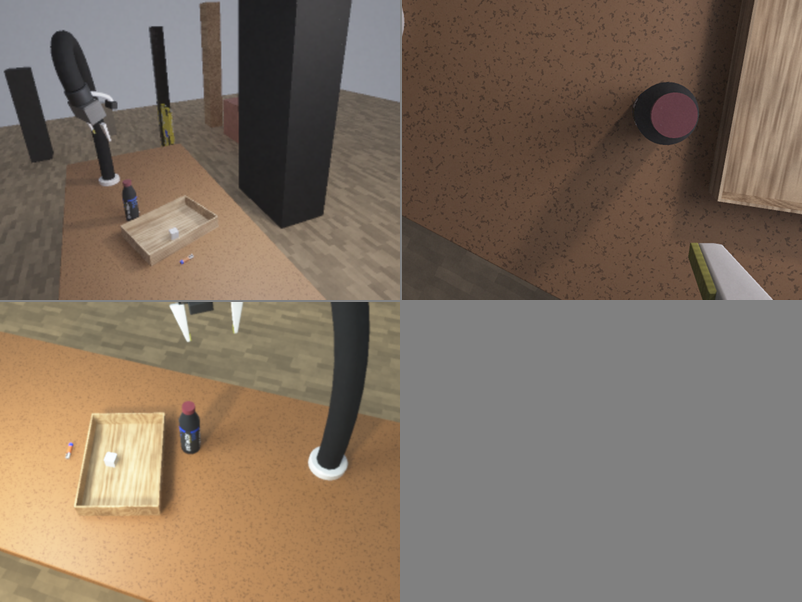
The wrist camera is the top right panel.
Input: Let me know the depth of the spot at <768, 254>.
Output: About 415 mm from the camera.
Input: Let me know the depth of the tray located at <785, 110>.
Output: About 394 mm from the camera.
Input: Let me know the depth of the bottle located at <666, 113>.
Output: About 251 mm from the camera.
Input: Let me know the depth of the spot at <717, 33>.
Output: About 392 mm from the camera.
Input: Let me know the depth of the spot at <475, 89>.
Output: About 414 mm from the camera.
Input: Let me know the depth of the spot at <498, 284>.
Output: About 1177 mm from the camera.
